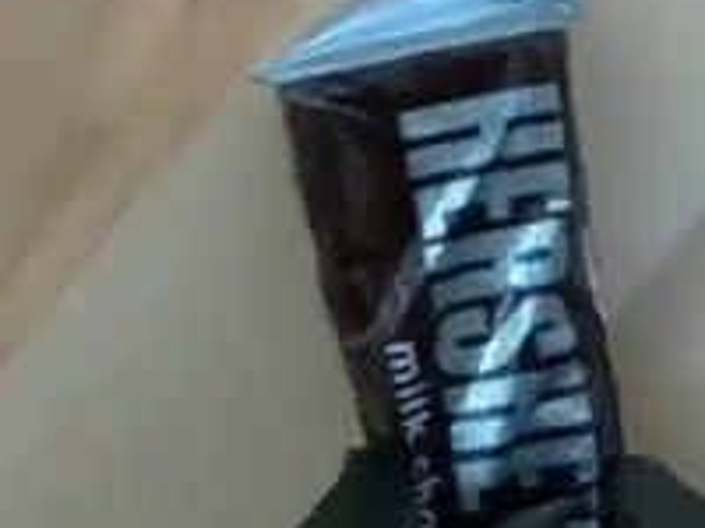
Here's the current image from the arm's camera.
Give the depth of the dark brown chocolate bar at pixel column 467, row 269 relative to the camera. 3.8 inches
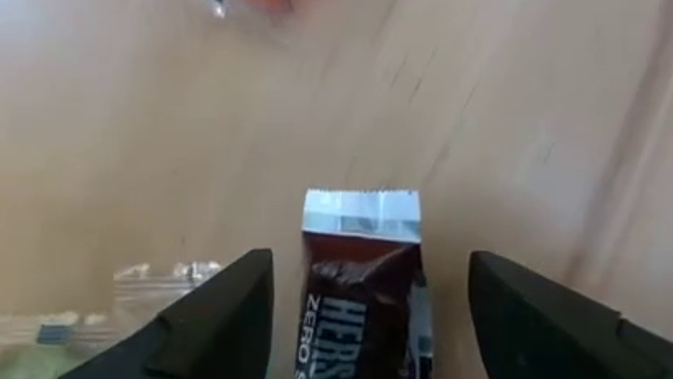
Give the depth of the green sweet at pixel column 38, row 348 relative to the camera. 5.0 inches
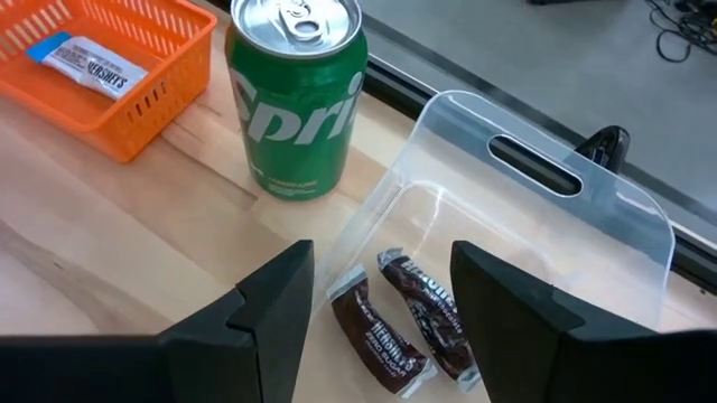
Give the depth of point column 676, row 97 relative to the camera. 64.3 inches
